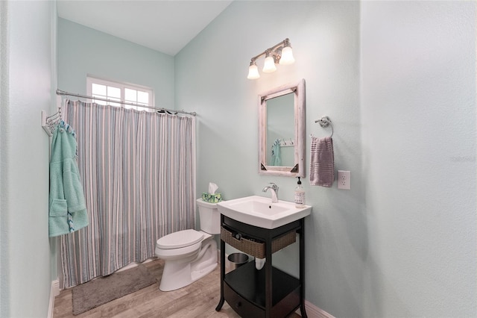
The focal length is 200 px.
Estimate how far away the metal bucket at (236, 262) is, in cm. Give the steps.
Edge pixels: (227, 258), (249, 258)
True size: about 23.2 cm
Size in the image = 249 - 227 = 22 px
Depth = focal length * true size / size in the image = 200 * 23.2 / 22 = 210.9 cm
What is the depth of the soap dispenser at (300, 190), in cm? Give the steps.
Edge pixels: (300, 176), (300, 207)
True size: about 24.3 cm
Size in the image = 207 - 176 = 31 px
Depth = focal length * true size / size in the image = 200 * 24.3 / 31 = 156.8 cm
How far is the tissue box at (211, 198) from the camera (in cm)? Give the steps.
Edge pixels: (201, 197), (222, 198)
True size: about 23.5 cm
Size in the image = sqrt((222 - 201)^2 + (198 - 197)^2) = 21 px
Depth = focal length * true size / size in the image = 200 * 23.5 / 21 = 223.8 cm
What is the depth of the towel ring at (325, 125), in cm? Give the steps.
Edge pixels: (314, 120), (332, 136)
True size: about 17.8 cm
Size in the image = sqrt((332 - 314)^2 + (136 - 120)^2) = 24 px
Depth = focal length * true size / size in the image = 200 * 17.8 / 24 = 148.3 cm
